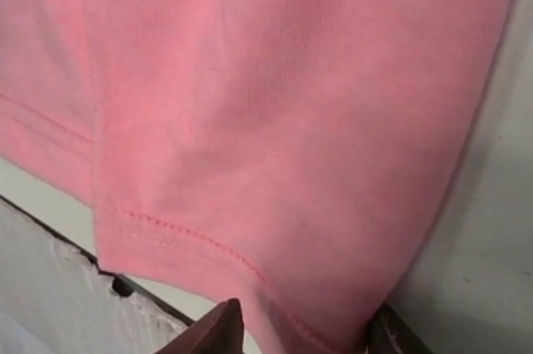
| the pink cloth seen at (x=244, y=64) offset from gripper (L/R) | Left: 1.1 cm. |
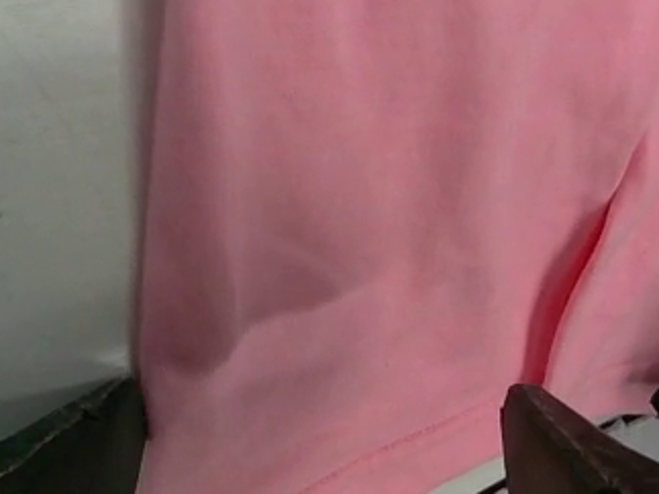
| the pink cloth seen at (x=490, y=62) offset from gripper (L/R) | Right: 3.2 cm. |
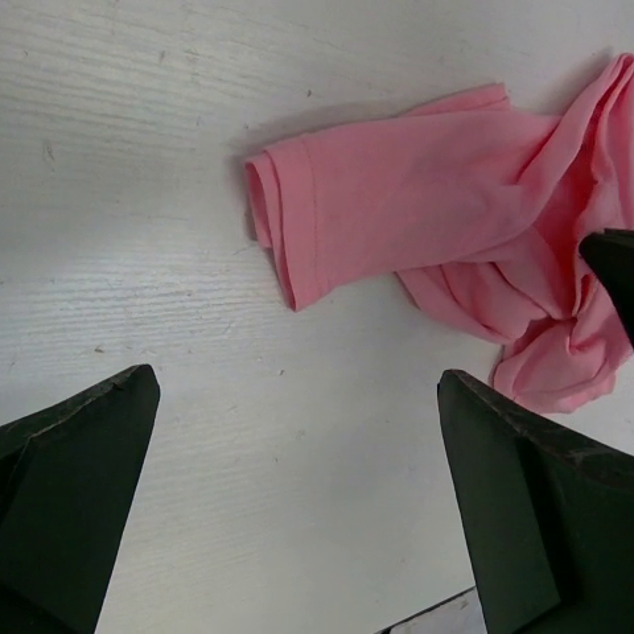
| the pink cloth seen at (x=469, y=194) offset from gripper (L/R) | Right: 8.7 cm. |
